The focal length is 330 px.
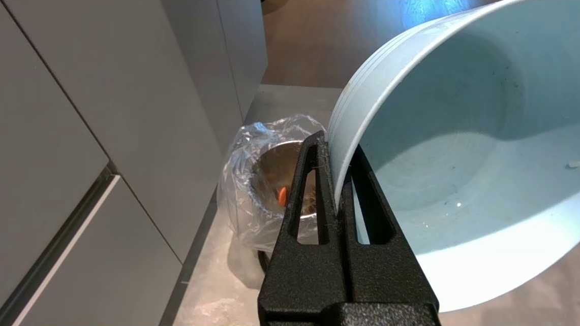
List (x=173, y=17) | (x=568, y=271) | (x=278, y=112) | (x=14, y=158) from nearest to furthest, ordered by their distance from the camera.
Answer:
(x=14, y=158) < (x=173, y=17) < (x=568, y=271) < (x=278, y=112)

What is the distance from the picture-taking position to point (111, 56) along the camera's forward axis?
1.495 feet

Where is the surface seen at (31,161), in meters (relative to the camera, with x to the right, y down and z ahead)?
(-0.273, -0.002, 0.357)

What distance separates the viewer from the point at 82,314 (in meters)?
0.448

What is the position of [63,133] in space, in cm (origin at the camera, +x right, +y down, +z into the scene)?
(-26.4, -3.4, 39.3)

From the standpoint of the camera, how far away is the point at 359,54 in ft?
4.767

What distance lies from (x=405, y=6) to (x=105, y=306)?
186.1 cm

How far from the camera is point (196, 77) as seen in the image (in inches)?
27.52

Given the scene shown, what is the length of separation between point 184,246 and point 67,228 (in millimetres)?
314

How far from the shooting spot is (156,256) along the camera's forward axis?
0.618 m

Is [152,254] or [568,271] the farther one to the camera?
[568,271]

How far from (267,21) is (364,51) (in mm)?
543

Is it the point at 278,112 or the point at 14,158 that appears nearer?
the point at 14,158

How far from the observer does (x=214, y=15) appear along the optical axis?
75.9 centimetres

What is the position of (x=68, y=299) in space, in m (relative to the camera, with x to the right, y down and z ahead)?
(-0.277, 0.172, 0.423)

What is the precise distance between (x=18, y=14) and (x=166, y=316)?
0.644m

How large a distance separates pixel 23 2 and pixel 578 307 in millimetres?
1096

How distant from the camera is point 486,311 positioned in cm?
72.3

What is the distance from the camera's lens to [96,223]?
1.504 feet

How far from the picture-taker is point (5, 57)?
32.3 centimetres

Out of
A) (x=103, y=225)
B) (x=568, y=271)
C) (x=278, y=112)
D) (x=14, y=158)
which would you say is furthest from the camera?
(x=278, y=112)

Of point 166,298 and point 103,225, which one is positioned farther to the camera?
point 166,298

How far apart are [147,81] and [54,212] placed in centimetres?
24.3
